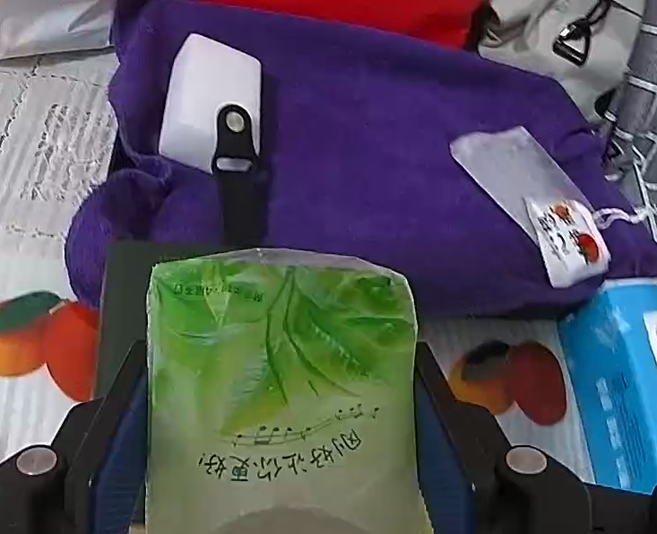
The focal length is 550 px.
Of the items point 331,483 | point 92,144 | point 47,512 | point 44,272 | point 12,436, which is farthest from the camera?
point 92,144

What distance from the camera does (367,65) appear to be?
0.388 m

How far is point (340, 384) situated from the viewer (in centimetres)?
10.4

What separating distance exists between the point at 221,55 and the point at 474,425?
0.280 meters

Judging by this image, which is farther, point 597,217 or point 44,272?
point 597,217

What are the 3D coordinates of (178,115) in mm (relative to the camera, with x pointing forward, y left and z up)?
(276, 79, 80)

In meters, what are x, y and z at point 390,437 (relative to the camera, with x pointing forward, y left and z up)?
(0.103, -0.012, -0.033)

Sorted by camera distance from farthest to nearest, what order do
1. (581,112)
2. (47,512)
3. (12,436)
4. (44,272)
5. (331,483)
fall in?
1. (581,112)
2. (44,272)
3. (12,436)
4. (331,483)
5. (47,512)

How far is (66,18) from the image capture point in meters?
0.295

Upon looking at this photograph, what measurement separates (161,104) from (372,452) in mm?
255

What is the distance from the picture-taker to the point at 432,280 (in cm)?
27.9

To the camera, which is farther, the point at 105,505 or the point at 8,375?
the point at 8,375

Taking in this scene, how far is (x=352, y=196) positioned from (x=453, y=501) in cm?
26.2

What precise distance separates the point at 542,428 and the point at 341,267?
23.6cm

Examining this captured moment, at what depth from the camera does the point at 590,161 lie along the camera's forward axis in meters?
0.384

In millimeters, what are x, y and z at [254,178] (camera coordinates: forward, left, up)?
(288, 39, 47)

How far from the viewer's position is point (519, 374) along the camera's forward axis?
0.306 m

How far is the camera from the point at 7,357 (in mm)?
227

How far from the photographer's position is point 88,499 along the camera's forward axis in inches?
2.80

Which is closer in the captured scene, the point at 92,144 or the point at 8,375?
the point at 8,375

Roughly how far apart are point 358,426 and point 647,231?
1.164ft

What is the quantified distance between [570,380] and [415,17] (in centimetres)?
27.7

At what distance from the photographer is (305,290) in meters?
0.110
